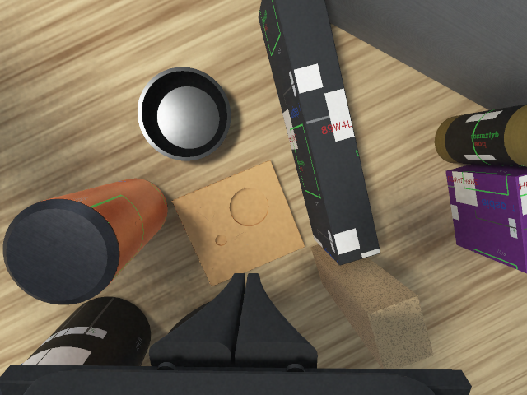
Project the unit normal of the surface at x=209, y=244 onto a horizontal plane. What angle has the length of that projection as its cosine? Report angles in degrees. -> 90°.
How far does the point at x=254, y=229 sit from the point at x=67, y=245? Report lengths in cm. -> 16.0 centimetres.
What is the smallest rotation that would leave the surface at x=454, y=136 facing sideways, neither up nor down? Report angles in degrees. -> 0°.
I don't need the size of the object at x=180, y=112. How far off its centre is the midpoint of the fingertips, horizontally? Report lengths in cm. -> 9.4 centimetres.
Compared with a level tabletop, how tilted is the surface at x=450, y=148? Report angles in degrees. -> 89°.
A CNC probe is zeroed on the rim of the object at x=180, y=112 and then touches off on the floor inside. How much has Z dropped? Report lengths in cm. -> 2.3 centimetres.
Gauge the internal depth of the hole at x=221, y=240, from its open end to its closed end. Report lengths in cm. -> 0.4 centimetres.
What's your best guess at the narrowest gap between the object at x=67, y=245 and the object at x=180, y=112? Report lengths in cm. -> 2.8 centimetres.
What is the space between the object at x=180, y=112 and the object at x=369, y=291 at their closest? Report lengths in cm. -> 12.4 centimetres.
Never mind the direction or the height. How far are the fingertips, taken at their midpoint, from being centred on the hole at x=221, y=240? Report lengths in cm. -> 2.7 centimetres.
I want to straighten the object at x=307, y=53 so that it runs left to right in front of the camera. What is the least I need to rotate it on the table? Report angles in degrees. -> 75°.
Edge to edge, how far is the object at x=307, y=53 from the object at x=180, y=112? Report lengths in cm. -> 4.4 centimetres.
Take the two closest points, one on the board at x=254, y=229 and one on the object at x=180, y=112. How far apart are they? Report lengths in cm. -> 2.6 centimetres.
